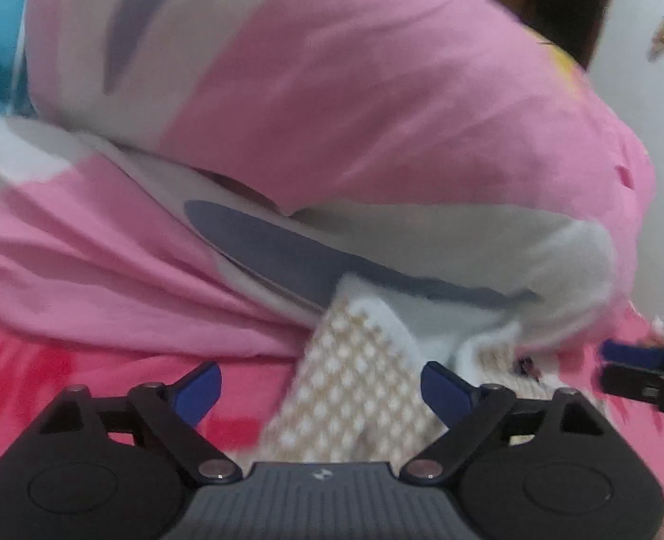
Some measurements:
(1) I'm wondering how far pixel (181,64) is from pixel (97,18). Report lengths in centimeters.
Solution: 6.9 cm.
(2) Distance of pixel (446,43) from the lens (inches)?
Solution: 5.3 in.
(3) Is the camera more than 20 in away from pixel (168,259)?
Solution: Nope.
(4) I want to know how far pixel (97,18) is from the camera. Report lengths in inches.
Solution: 4.8 in.
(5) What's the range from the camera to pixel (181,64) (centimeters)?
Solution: 13.8 cm.
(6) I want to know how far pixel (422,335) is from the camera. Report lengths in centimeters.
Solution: 22.0 cm.
